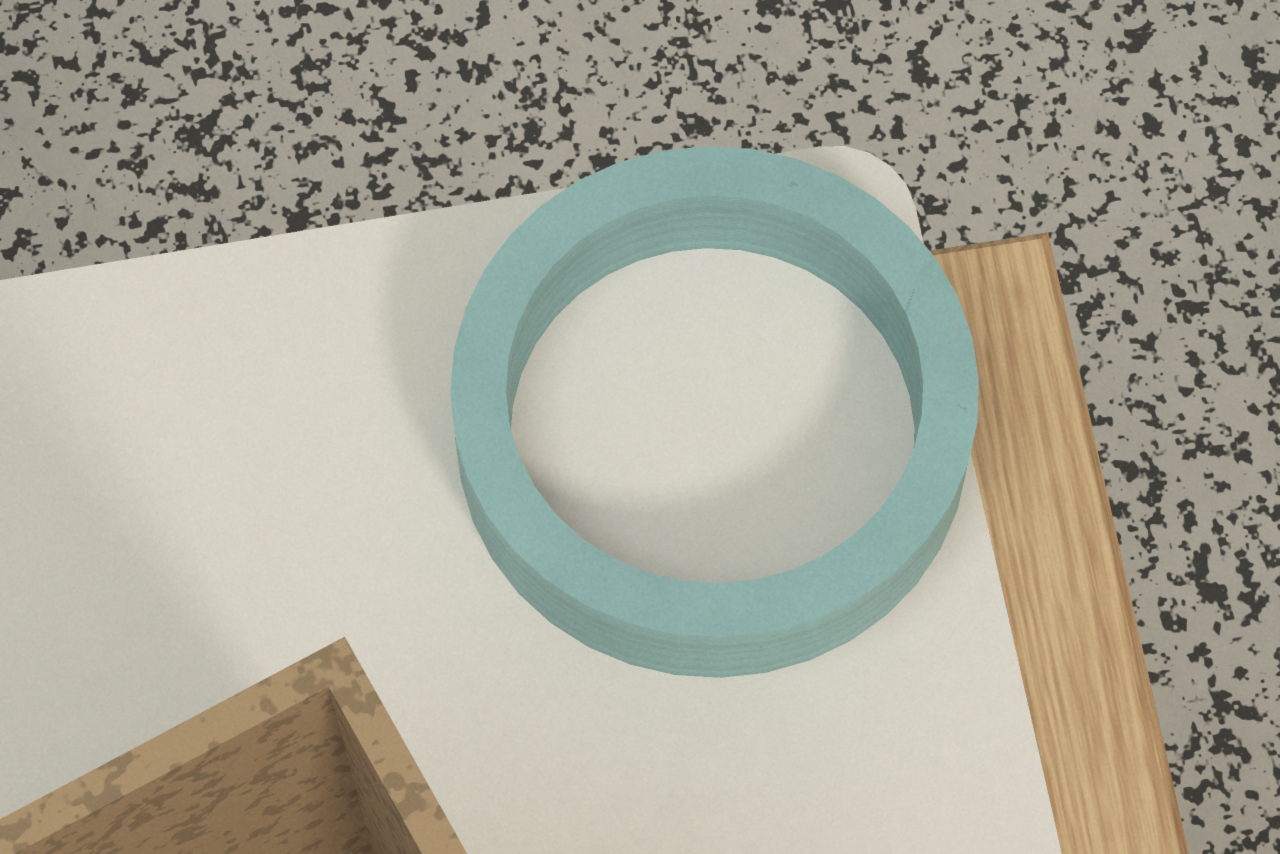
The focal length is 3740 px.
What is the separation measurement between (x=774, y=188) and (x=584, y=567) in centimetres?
8.2

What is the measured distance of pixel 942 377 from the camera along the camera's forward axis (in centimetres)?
68.2

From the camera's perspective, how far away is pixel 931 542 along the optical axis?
0.678 metres

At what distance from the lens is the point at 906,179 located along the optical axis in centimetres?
172.9

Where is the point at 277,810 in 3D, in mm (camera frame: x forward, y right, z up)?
(544, -53, -56)

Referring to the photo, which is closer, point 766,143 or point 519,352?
point 519,352

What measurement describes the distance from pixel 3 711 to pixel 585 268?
13.6cm

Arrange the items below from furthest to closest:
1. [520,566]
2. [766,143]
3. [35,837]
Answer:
[766,143], [520,566], [35,837]

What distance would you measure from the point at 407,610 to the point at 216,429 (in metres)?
0.051

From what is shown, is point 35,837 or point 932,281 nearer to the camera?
point 35,837

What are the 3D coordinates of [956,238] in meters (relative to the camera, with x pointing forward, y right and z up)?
(1.718, 0.145, 0.087)

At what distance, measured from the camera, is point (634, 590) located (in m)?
0.667

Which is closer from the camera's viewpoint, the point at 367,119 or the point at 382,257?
the point at 382,257

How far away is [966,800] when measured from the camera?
2.223 ft

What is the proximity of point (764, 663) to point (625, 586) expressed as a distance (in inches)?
1.27

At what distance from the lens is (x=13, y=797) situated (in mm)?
678

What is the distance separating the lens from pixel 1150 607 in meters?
1.653

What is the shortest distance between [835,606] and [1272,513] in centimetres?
103.4

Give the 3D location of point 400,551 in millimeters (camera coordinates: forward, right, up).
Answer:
(695, -44, -23)

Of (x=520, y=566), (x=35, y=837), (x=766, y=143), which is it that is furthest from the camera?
(x=766, y=143)

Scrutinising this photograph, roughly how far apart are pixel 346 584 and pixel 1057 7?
112.1cm

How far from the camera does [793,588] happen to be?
66.7 cm

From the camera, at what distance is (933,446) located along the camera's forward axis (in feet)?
2.220
